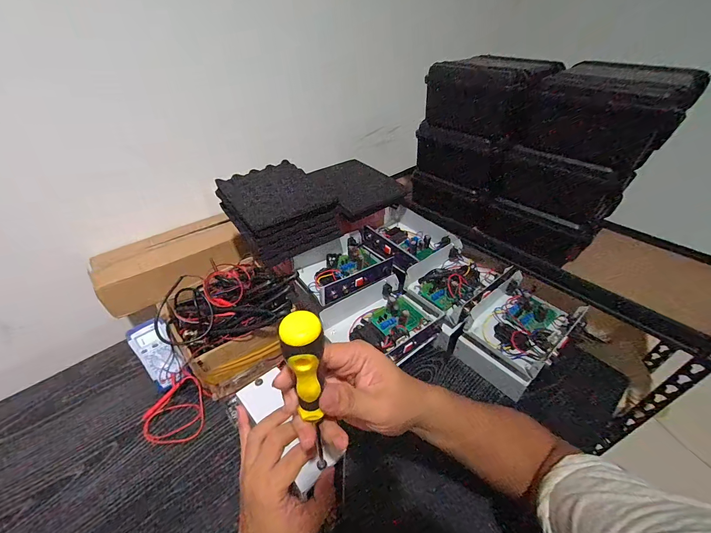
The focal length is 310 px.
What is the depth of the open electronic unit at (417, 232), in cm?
81.9
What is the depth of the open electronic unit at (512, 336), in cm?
63.4
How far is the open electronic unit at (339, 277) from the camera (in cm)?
74.8
